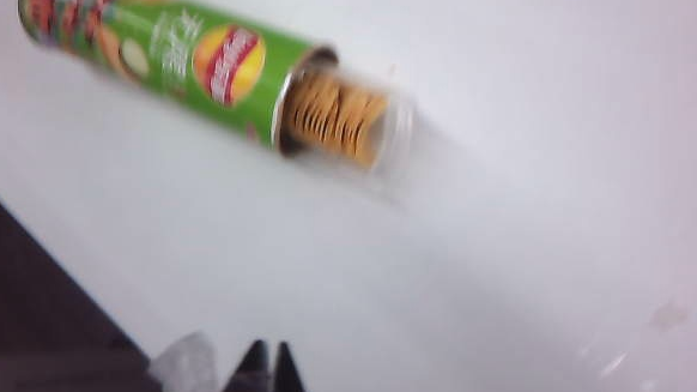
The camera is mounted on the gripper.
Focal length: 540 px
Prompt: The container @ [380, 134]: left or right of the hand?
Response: right

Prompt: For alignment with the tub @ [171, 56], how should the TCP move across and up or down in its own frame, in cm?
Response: left: 8.2 cm, down: 4.2 cm

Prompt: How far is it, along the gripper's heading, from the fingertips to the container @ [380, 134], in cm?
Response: 19.5 cm

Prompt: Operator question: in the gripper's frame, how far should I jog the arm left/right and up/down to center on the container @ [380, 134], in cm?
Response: right: 3.8 cm, down: 7.3 cm

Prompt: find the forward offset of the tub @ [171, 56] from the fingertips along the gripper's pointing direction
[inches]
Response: 9.0 in

